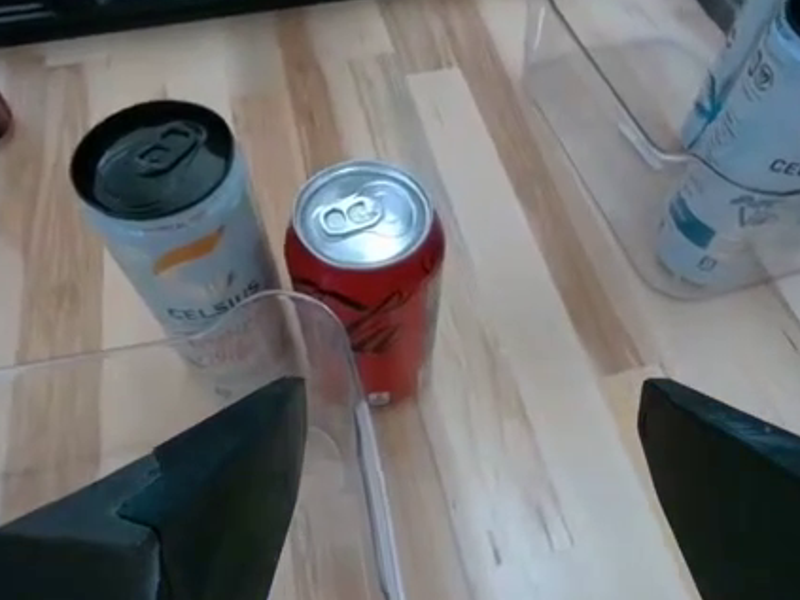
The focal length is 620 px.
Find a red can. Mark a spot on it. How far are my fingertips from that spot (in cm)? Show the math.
Where the fingertips would meet: at (476, 405), depth ≈ 10.9 cm
Red can: at (365, 267), depth ≈ 22.6 cm
Forward = object depth - fingertip depth = 22.6 - 10.9 = 11.7 cm
Right of the fingertips ≈ -2.9 cm
Down from the fingertips ≈ -3.0 cm
Distance = √(forward² + right² + down²) = √(11.7² + (-2.9)² + (-3.0)²) = 12.4 cm
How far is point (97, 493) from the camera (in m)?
0.064
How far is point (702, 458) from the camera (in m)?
0.086
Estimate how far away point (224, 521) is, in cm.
7.2
